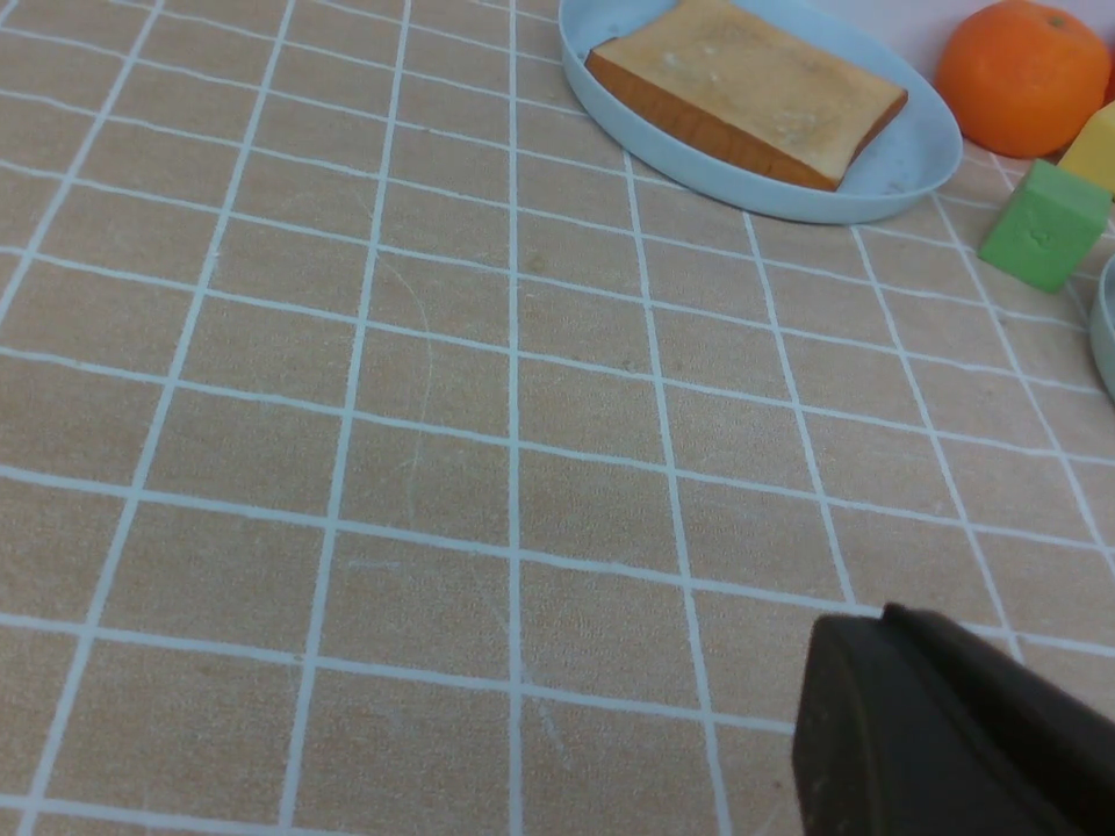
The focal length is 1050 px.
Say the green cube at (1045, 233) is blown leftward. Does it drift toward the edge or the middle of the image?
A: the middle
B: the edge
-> A: the middle
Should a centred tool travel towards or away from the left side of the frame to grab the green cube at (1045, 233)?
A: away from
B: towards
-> A: away from
